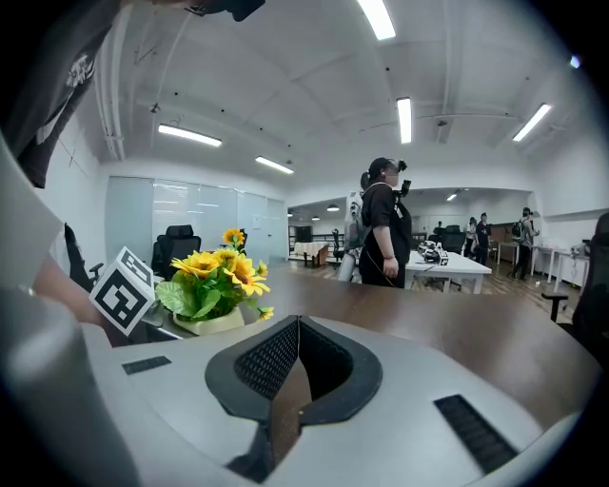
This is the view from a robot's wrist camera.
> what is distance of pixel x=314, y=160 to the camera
I'd say 479.1 cm.
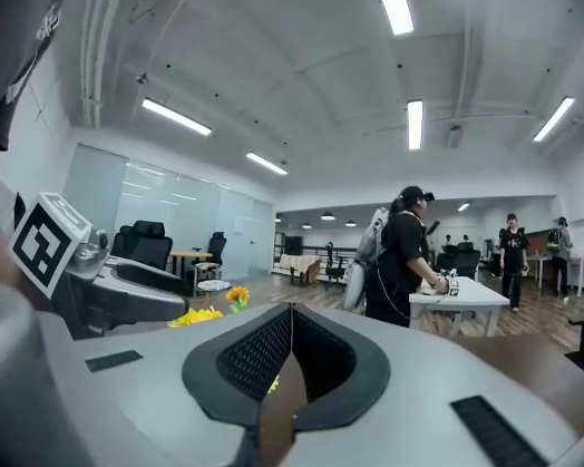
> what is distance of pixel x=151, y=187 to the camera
I'd say 284.1 cm.
